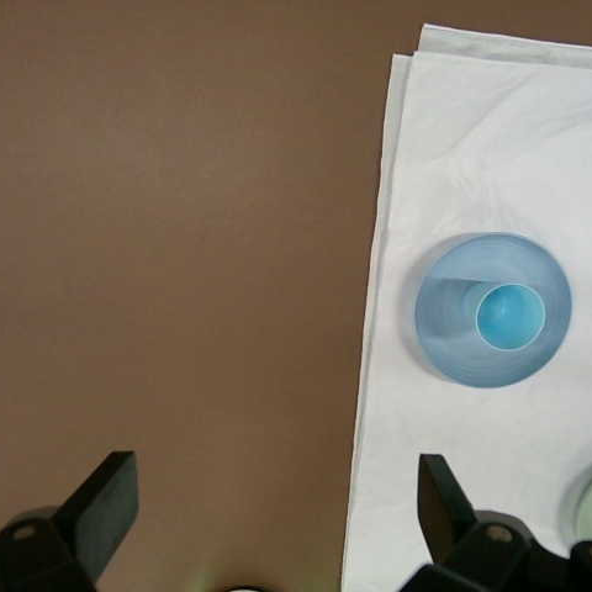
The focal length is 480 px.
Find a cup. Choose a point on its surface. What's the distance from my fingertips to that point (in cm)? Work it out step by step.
Where the fingertips would meet: pixel (277, 482), depth ≈ 16.4 cm
Cup: pixel (508, 316), depth ≈ 56.9 cm
Ahead = object depth - fingertip depth = 56.9 - 16.4 = 40.5 cm
Right of the fingertips ≈ 25.1 cm
Down from the fingertips ≈ -4.4 cm
Straight-line distance = √(ahead² + right² + down²) = √(40.5² + 25.1² + (-4.4)²) = 47.8 cm
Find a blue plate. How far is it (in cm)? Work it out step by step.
Pixel: (447, 333)
Opposite edges: (413, 310), (571, 310)
Apparent size = 571 - 413 = 158 px
Physical size ≈ 19.5 cm
Depth = focal length × physical size / apparent size = 480 × 19.5 / 158 = 59.2 cm
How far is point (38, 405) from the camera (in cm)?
64.4
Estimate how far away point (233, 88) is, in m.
0.569
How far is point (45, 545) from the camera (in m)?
0.100
